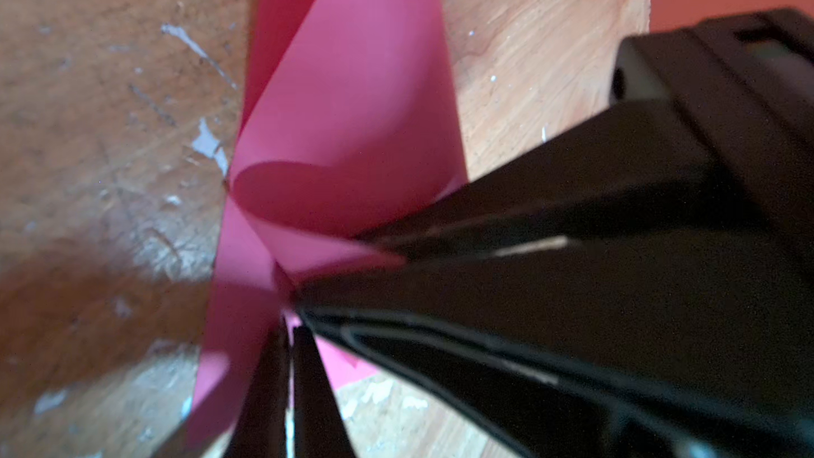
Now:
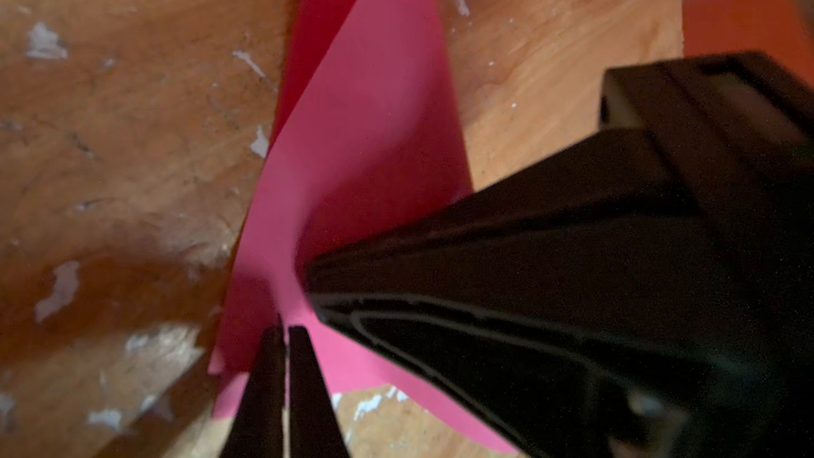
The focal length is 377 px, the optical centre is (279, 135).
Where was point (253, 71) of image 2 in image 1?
[191, 50]
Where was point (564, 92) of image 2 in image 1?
[541, 61]
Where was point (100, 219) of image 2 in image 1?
out of view
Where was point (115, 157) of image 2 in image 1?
out of view
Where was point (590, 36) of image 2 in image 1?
[568, 0]
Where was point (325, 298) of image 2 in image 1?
moved
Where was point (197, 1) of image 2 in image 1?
out of view
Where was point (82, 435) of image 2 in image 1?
out of view
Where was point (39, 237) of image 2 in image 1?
out of view
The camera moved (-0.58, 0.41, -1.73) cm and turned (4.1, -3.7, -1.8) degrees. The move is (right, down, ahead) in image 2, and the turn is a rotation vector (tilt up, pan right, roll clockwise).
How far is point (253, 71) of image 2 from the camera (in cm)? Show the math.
In image 1: (191, 50)
Lens distortion: small
With the camera's turn undone = (191, 50) rotated by (-4.1, 3.7, 1.8) degrees = (220, 77)
Disparity in x = 220 - 253 = -33 px
Pixels from centre = 220 - 279 = -59 px
Depth = (focal length * move right - pixels from centre * move ahead) / disparity = (377 * (-0.58) - (-59) * (-1.73)) / (-33) = (-218.66 - 102.07) / (-33) = -320.73 / (-33) = 9.7 cm
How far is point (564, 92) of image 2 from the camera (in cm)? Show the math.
In image 1: (541, 61)
Lens distortion: small
With the camera's turn undone = (541, 61) rotated by (-4.1, 3.7, 1.8) degrees = (578, 95)
Disparity in x = 578 - 564 = 14 px
Pixels from centre = 578 - 279 = 299 px
Depth = (focal length * move right - pixels from centre * move ahead) / disparity = (377 * (-0.58) - 299 * (-1.73)) / 14 = (-218.66 - (-517.27)) / 14 = 298.61 / 14 = 21.3 cm
